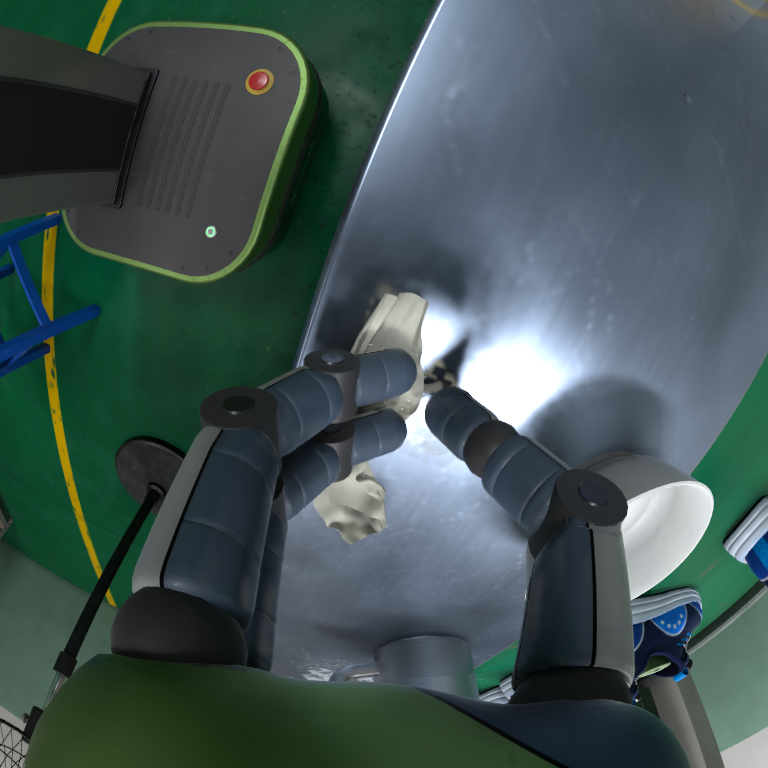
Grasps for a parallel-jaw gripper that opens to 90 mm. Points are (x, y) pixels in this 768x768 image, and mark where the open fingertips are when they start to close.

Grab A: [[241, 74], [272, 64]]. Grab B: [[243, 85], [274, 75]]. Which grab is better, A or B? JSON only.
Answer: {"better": "B", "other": "slips"}

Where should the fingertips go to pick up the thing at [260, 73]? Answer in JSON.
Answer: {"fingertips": [[245, 93], [272, 68]]}

